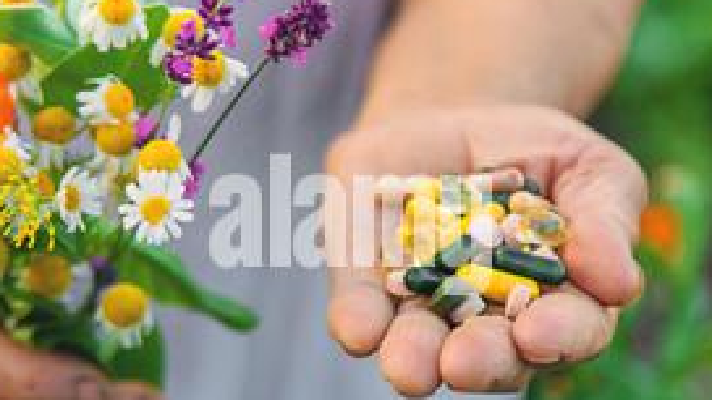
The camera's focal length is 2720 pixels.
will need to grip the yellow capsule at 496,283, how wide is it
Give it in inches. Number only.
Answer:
0.4
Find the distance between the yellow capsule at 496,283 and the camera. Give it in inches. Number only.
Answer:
30.3
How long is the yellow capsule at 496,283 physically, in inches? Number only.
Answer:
0.9
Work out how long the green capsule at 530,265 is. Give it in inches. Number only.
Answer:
0.9
